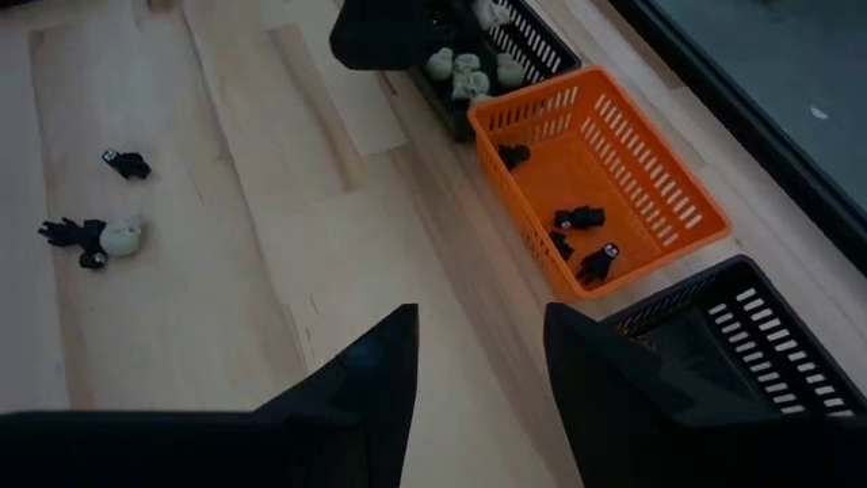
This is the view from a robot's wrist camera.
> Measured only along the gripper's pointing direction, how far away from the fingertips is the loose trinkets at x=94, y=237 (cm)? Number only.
19.8
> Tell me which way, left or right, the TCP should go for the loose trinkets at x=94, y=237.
left
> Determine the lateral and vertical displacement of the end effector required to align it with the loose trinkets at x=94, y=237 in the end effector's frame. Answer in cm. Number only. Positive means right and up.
[-25.7, -4.8]
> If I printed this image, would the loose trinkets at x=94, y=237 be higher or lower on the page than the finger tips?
higher
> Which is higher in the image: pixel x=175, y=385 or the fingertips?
the fingertips
